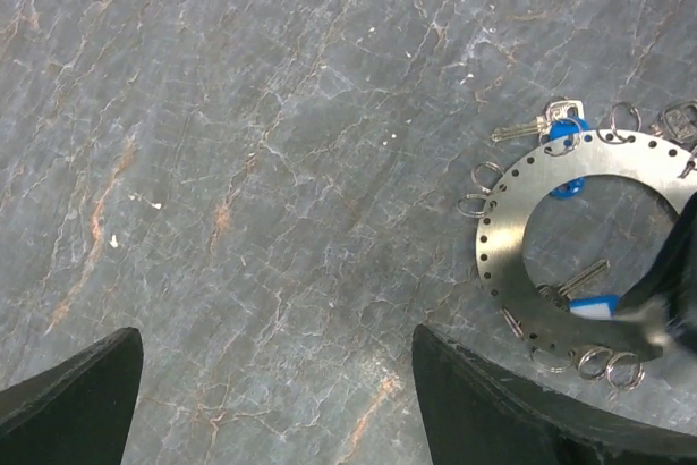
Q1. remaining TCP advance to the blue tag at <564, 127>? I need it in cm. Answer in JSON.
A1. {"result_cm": 17.7}

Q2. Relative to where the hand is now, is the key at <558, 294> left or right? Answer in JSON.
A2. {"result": "right"}

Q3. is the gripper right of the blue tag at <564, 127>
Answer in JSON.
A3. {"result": false}

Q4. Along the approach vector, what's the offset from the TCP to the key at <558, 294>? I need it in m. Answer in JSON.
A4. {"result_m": 0.097}

